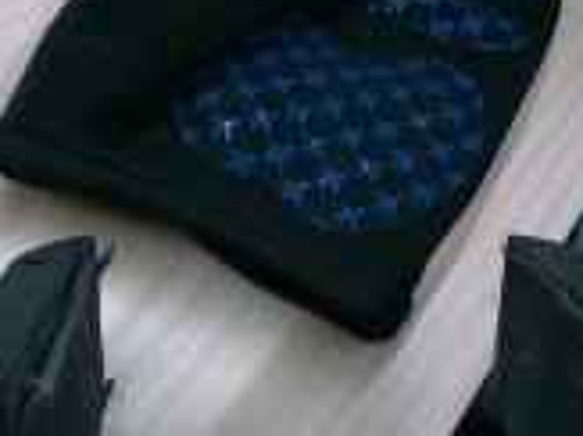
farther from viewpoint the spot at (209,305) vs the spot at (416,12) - The spot at (416,12)
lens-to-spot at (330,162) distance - 12.8 centimetres
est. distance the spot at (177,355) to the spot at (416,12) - 8.2 centimetres
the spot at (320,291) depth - 11.9 centimetres
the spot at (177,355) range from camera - 11.8 centimetres
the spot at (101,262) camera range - 11.9 centimetres
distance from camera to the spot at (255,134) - 12.7 centimetres
